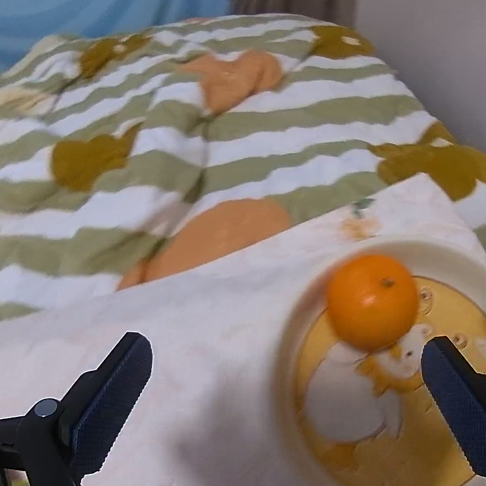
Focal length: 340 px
A grasp on the large orange at (371, 291) requires a jaw opening of about 0.054 meters.
The large orange at (371, 291) has a depth from the camera of 0.182 meters.
